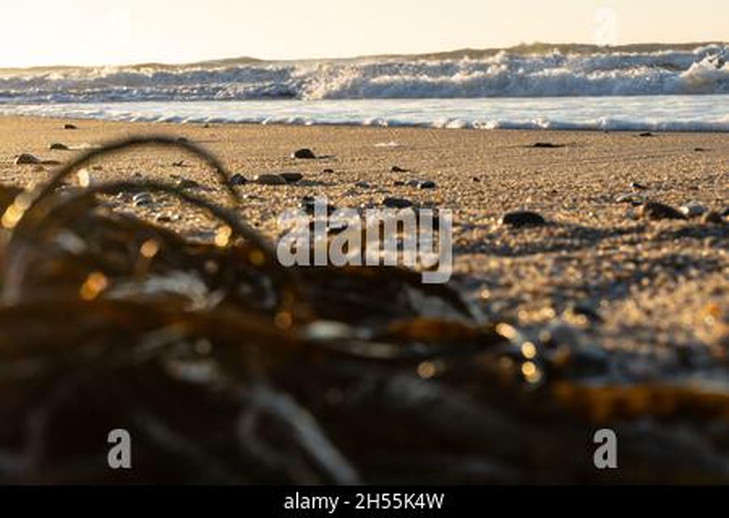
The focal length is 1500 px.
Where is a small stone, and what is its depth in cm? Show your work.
Position in the image: (522, 219)
Opposite edges: (501, 219), (545, 220)
Apparent size = √((545 − 501)² + (220 − 219)²) = 44 px
True size ≈ 4.5 cm
Distance = focal length × true size ÷ apparent size = 1500 × 4.5 ÷ 44 = 153.4 cm
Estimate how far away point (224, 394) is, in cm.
88.0
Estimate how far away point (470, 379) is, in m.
0.931
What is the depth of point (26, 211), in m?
0.940
